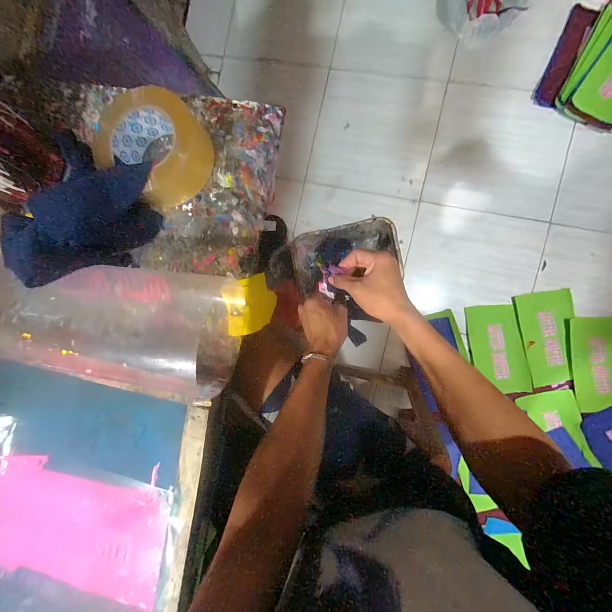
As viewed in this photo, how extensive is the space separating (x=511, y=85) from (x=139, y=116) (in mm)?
1214

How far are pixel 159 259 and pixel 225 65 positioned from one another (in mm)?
1092

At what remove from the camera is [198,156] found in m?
0.346

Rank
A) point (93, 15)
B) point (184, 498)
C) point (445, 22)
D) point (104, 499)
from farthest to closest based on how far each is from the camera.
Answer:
point (445, 22) → point (93, 15) → point (104, 499) → point (184, 498)

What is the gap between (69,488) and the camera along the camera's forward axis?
0.407m

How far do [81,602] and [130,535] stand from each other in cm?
14.6

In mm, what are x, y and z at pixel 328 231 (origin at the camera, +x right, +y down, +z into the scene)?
(62, -205, 780)

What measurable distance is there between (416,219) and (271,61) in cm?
79.1

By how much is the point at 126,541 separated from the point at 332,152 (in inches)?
44.92

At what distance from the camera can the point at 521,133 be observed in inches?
36.86

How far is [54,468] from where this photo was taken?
0.411 meters

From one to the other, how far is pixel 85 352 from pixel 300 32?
126.9cm

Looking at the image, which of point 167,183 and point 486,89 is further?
point 486,89

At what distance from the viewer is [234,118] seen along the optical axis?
361mm

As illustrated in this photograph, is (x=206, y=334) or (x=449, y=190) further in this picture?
(x=449, y=190)

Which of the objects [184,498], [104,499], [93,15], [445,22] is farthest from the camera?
[445,22]

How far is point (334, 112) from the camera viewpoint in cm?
102.6

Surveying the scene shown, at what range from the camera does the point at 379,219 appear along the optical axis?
0.748m

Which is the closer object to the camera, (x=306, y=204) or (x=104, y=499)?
(x=104, y=499)

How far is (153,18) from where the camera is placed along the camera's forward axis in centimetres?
72.1

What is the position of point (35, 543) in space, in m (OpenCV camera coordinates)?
(-0.404, 0.355, 0.423)

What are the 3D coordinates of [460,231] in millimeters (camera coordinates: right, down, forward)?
(534, -258, 977)

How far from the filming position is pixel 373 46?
1001mm
